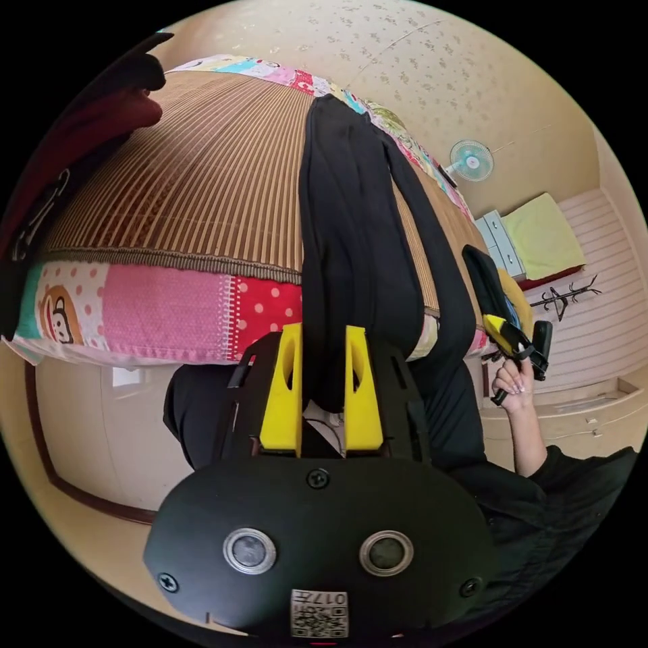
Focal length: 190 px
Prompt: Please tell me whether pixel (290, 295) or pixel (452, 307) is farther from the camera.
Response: pixel (452, 307)

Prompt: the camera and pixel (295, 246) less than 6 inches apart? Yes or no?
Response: No

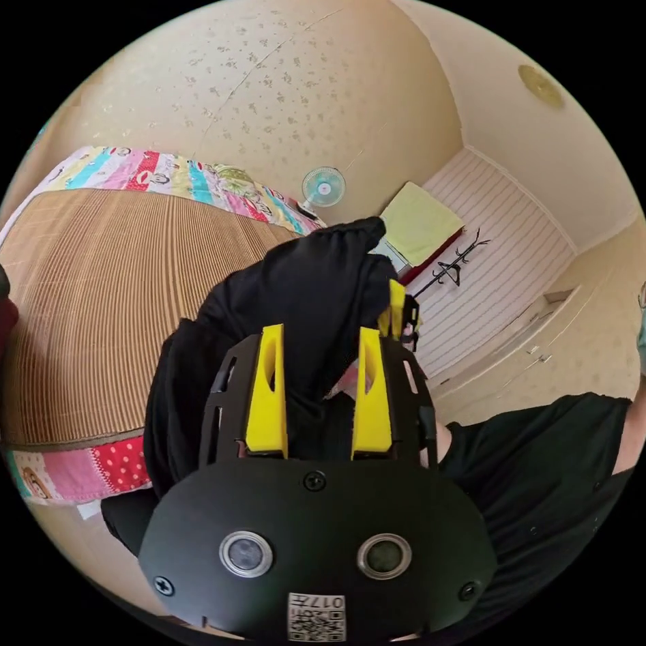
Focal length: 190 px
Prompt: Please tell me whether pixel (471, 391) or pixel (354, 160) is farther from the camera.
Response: pixel (354, 160)

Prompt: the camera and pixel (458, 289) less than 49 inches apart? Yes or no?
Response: No

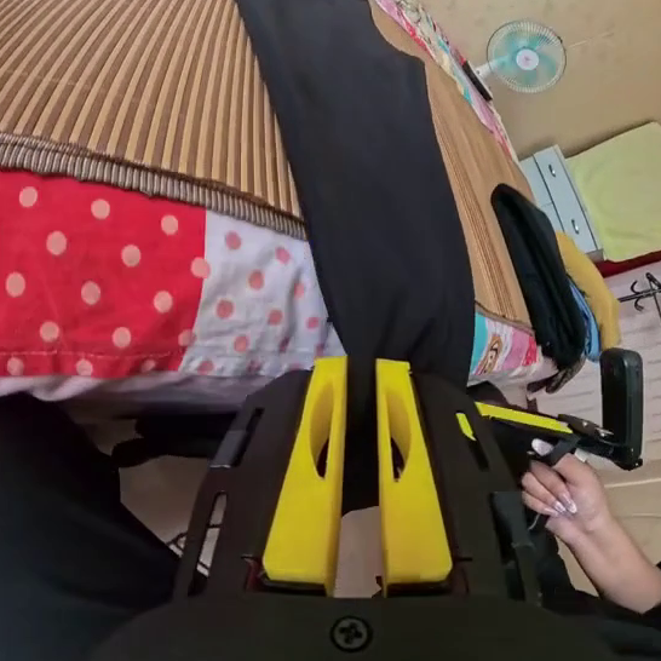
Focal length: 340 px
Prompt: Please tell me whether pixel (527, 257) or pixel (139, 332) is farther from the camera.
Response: pixel (527, 257)

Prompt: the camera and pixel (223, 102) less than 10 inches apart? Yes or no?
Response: Yes

